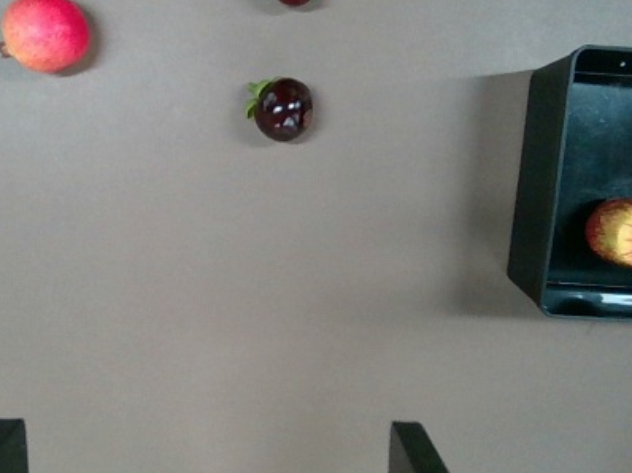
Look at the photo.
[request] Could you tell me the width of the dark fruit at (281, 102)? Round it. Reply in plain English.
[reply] The physical width of the dark fruit at (281, 102) comes out to 6 cm.
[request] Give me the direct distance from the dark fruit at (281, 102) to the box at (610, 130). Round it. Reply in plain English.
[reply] The dark fruit at (281, 102) and the box at (610, 130) are 34 cm apart.
